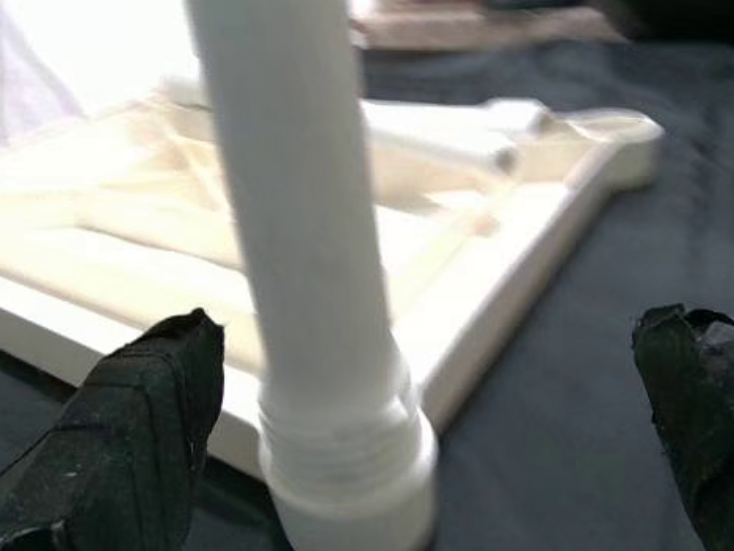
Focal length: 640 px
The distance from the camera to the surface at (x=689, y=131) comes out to 0.46m.
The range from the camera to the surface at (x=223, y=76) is 0.13m.
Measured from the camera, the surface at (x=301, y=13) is 0.13m away.
